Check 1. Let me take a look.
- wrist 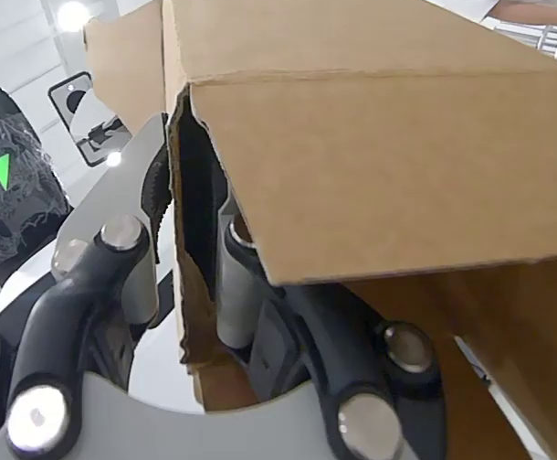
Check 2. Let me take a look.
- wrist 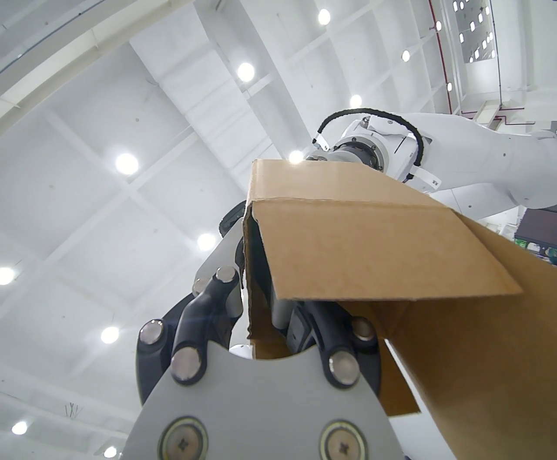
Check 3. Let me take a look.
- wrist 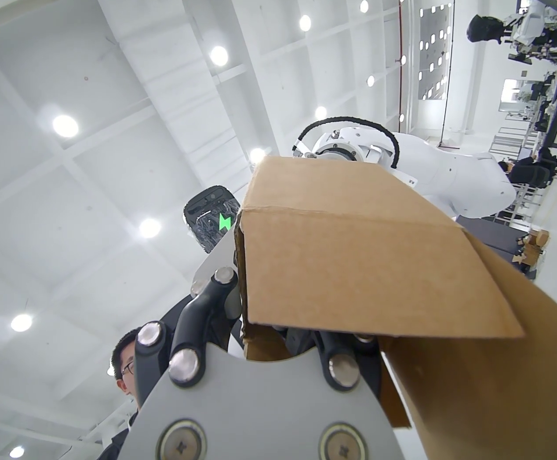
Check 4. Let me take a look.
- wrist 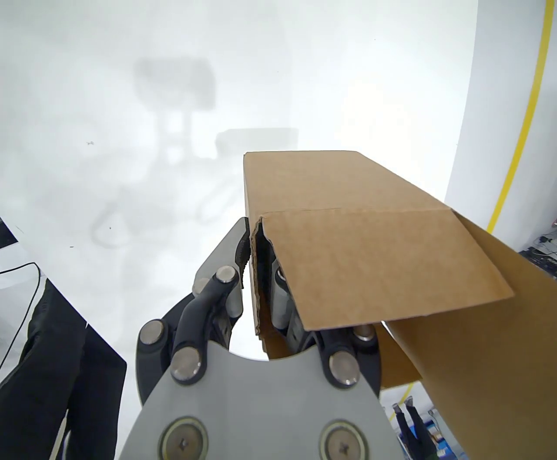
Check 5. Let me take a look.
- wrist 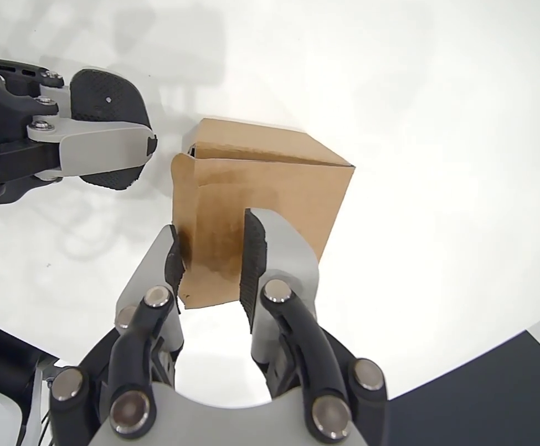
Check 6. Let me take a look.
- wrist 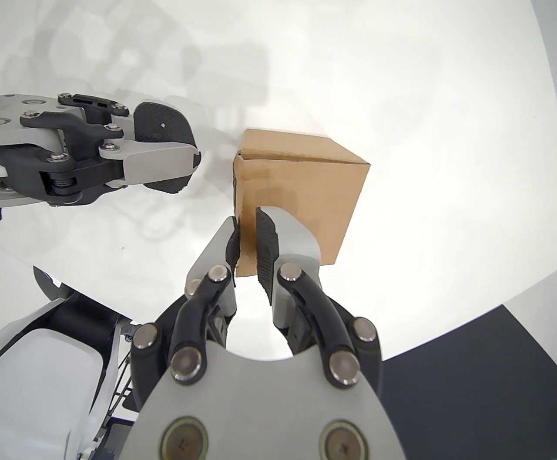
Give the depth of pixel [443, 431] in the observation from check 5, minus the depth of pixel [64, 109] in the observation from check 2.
-230.9 centimeters
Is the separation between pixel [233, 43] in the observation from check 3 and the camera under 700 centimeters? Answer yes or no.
yes
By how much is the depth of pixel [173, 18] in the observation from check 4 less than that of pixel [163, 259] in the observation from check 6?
10.0 centimeters
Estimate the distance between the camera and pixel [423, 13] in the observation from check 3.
571.6 centimeters
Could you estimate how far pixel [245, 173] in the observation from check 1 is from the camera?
8.9 centimeters
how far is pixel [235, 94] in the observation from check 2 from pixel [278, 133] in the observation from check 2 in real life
130.4 centimeters
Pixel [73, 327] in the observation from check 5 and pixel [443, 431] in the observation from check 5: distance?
58.4 centimeters
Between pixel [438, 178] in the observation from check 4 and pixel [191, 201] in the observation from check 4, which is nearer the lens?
pixel [191, 201] in the observation from check 4
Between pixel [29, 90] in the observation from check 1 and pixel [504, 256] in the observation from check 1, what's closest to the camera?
pixel [504, 256] in the observation from check 1
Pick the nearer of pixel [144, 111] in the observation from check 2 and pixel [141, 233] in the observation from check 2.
pixel [144, 111] in the observation from check 2
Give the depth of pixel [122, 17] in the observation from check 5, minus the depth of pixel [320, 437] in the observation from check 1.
7.4 centimeters
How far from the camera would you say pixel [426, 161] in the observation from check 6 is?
20.6 centimeters
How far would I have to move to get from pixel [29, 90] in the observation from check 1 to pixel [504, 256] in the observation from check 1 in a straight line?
412.0 centimeters
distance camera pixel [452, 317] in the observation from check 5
34.8 centimeters
